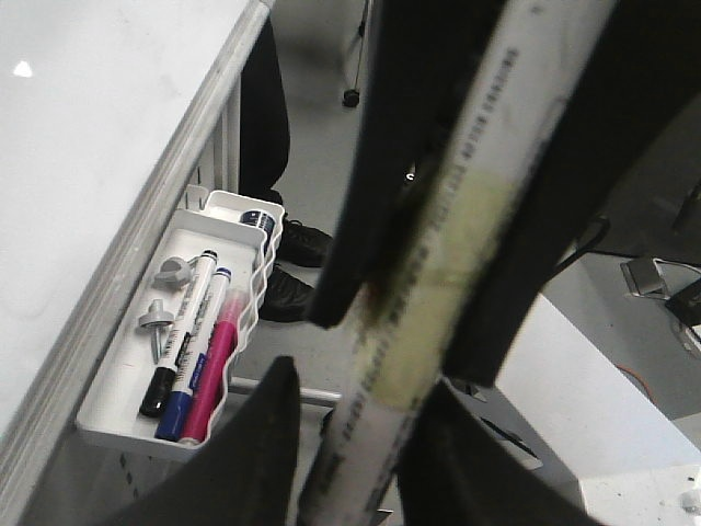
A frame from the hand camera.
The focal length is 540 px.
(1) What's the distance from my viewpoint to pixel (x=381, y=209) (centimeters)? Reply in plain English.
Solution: From the viewpoint of this photo, pixel (x=381, y=209) is 9.2 centimetres away.
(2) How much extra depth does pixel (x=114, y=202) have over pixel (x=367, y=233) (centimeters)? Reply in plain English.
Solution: Measured from the camera, pixel (x=114, y=202) sits behind pixel (x=367, y=233) by 17.0 centimetres.
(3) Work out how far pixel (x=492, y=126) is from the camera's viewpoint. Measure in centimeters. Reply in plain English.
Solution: Pixel (x=492, y=126) has a depth from the camera of 8.9 centimetres.
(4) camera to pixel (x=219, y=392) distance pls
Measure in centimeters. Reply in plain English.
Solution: Measured from the camera, pixel (x=219, y=392) is 38.6 centimetres away.
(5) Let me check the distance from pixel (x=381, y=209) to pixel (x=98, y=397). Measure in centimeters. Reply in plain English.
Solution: distance from pixel (x=381, y=209) to pixel (x=98, y=397) is roughly 34.2 centimetres
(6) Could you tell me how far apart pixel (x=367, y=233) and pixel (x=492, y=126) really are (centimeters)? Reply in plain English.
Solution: A straight line from pixel (x=367, y=233) to pixel (x=492, y=126) would be 2.7 centimetres long.
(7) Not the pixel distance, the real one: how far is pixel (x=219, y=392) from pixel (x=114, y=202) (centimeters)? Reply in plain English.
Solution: The Euclidean distance from pixel (x=219, y=392) to pixel (x=114, y=202) measures 17.8 centimetres.
